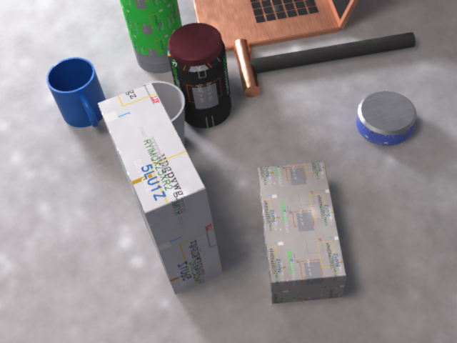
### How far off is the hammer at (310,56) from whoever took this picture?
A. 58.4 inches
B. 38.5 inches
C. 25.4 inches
B. 38.5 inches

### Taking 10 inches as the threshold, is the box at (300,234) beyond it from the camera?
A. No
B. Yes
B. Yes

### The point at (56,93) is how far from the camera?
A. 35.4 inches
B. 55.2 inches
A. 35.4 inches

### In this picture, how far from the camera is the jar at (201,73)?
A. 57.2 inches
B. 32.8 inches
B. 32.8 inches

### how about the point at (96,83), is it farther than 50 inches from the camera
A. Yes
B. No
B. No

